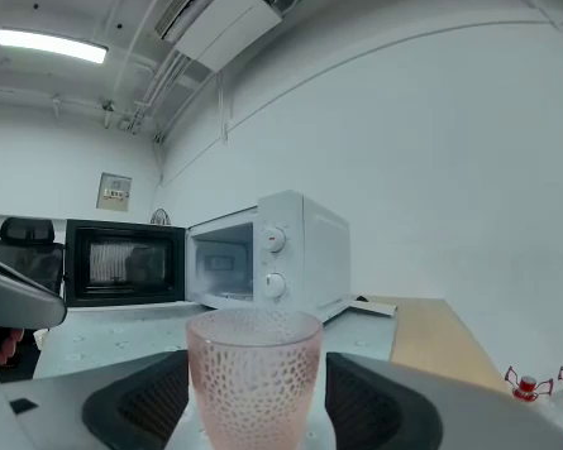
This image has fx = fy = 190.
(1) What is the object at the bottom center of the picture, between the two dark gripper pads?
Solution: It is a translucent, pinkish textured cup.
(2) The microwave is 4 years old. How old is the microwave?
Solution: 4 years old.
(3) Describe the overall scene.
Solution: A gripper holds a translucent pinkish cup in front of a table with a white microwave on it, its door hanging open. Behind it are plain white walls, with a fluorescent light and exposed pipes on the ceiling.
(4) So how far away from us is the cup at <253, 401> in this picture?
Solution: 5.7 cm
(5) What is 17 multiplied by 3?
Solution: It is 51.
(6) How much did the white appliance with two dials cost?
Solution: I can't tell its price from the photo.
